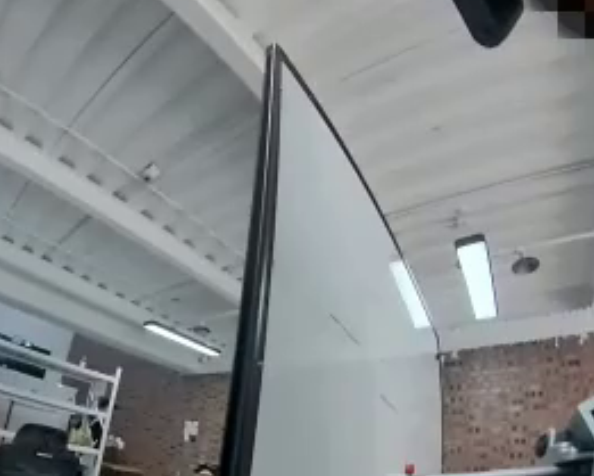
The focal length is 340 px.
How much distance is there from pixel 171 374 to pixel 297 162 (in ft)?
22.341

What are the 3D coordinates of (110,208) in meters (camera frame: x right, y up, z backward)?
(-1.610, 0.334, -2.815)

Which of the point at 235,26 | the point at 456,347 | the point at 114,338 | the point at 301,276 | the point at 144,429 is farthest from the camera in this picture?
the point at 144,429

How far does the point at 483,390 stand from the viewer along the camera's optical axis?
144.72 inches

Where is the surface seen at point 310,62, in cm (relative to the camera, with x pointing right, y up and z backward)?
(10.7, 103.0, -207.6)

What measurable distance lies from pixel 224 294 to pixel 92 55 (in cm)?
275.3

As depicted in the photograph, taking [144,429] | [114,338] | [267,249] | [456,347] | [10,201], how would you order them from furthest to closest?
1. [144,429]
2. [114,338]
3. [456,347]
4. [10,201]
5. [267,249]

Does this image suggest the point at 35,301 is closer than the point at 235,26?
No

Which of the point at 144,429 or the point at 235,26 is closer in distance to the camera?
the point at 235,26

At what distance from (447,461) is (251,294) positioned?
13.967 feet

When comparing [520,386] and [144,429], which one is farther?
[144,429]

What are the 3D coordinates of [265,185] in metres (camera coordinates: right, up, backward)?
(-0.033, 0.057, -0.381)

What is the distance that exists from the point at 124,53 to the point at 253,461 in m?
2.349

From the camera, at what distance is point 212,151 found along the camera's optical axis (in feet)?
8.510

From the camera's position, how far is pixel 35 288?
388.4cm

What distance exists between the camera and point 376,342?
1.966 ft

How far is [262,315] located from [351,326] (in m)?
0.237

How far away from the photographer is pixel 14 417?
3.687 metres

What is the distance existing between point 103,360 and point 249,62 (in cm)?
619.7

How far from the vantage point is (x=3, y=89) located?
1898 mm

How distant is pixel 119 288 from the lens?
176.96 inches

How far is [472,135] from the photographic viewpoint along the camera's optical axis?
2.435 metres

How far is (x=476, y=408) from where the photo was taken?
3583 mm
